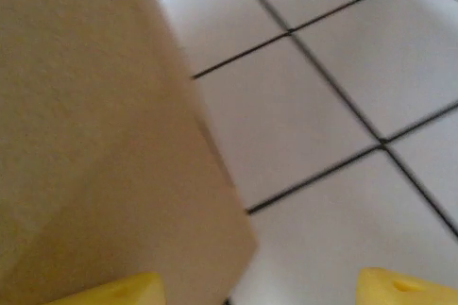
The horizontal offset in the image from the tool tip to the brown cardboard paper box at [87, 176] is 0.034 meters left.
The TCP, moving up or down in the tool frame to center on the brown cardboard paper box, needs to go 0.035 meters up.
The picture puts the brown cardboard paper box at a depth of 0.074 meters.
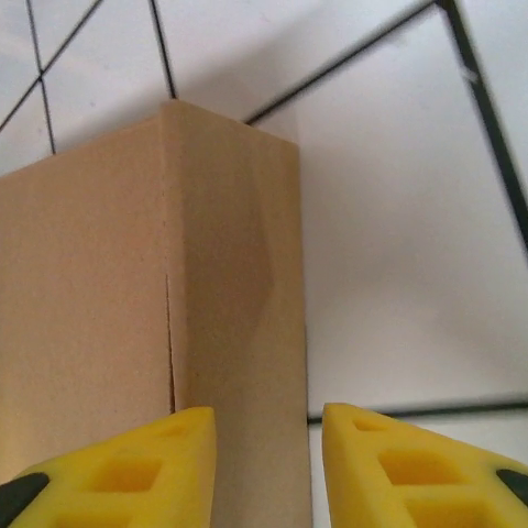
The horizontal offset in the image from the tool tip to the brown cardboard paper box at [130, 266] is 0.037 meters left.
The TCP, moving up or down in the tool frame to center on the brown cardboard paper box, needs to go 0.020 meters up.
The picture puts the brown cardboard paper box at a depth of 0.118 meters.
